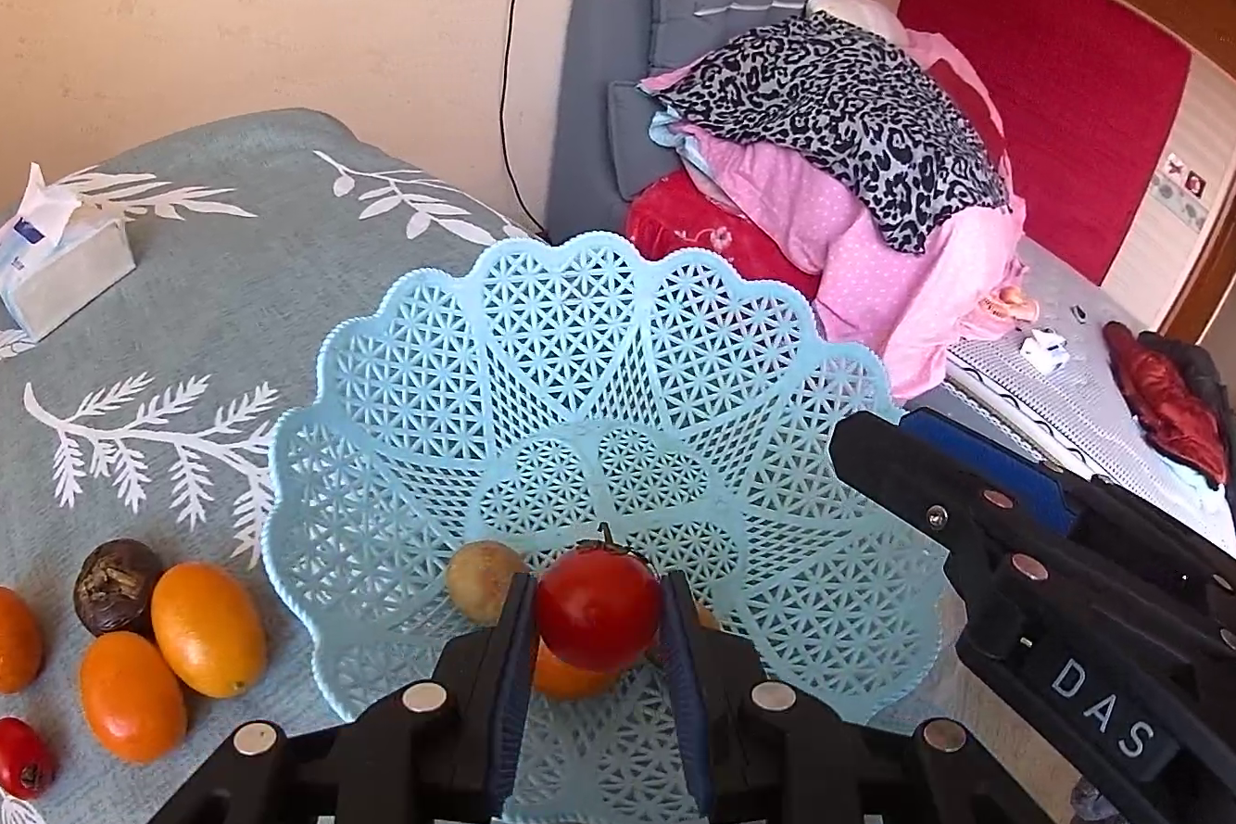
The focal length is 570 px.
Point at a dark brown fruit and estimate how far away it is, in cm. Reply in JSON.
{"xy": [118, 577], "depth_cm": 13.6}
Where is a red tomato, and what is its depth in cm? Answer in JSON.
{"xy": [601, 594], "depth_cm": 11.1}
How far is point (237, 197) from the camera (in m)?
0.34
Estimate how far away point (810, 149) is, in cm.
104.0
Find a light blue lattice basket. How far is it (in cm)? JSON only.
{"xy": [549, 394], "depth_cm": 24.0}
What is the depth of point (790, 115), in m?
1.09
